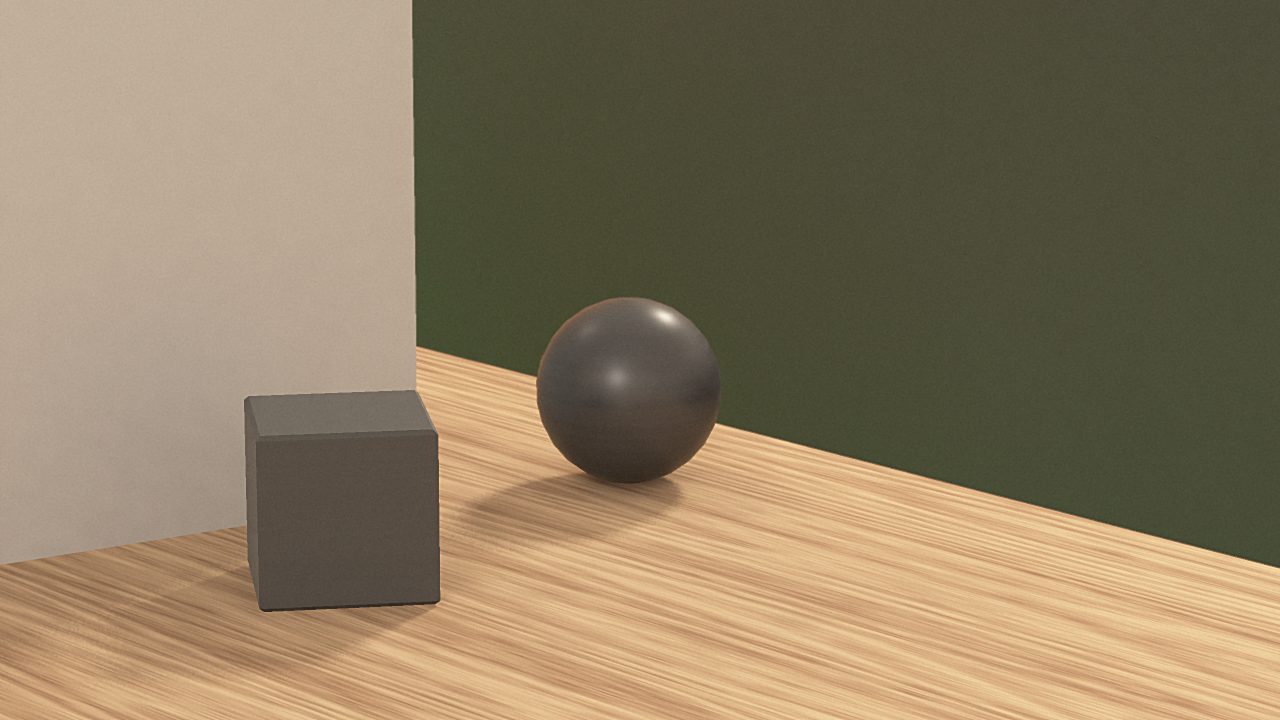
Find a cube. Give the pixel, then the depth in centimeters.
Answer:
(342, 500), 91.0 centimeters

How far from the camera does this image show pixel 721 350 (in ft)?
5.32

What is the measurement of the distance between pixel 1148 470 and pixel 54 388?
604mm

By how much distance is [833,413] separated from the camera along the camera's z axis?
1575 millimetres

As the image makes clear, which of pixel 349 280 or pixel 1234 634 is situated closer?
pixel 1234 634

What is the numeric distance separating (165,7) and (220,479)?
122mm

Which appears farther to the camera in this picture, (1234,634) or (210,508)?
(210,508)

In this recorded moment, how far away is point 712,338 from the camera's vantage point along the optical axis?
5.325 ft

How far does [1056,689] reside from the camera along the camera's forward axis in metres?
0.86

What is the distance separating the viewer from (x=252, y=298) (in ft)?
3.21

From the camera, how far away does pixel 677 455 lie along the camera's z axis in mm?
1016

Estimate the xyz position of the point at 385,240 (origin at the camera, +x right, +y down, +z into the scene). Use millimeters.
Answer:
(-66, -31, 996)

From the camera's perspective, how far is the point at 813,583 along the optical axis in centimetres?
93.8

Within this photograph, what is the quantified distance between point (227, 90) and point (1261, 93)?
21.07 inches

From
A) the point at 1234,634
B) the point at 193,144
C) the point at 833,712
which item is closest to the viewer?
the point at 833,712

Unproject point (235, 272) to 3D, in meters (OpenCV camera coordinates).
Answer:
(-0.102, -0.022, 0.974)

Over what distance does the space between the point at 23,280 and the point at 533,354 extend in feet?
2.55

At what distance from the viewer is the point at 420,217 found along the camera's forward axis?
1757mm
